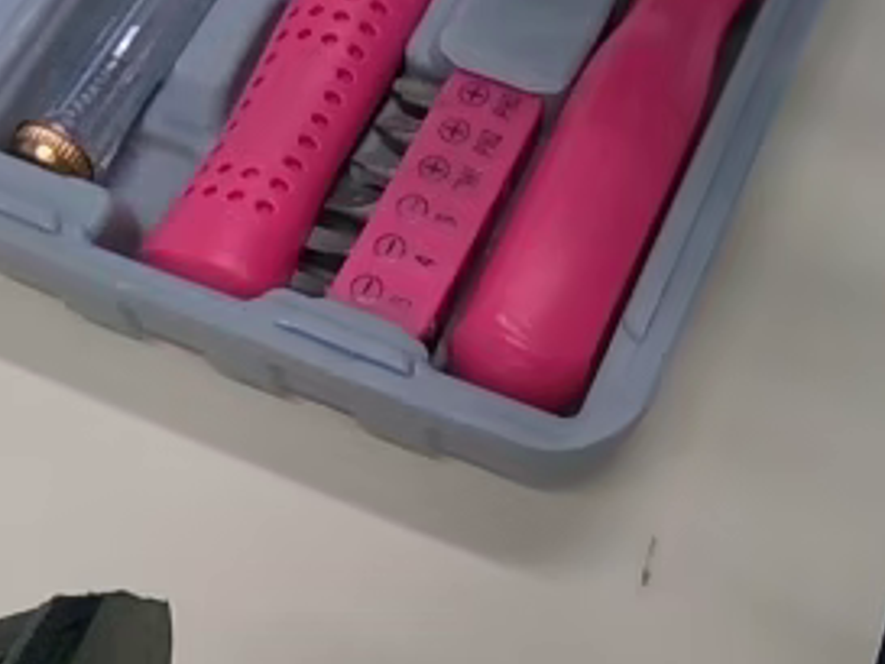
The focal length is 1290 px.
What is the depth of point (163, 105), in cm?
20.7
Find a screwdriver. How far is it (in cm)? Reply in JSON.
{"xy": [530, 338], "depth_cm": 18.1}
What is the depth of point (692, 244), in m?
0.193
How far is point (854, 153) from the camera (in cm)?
21.9
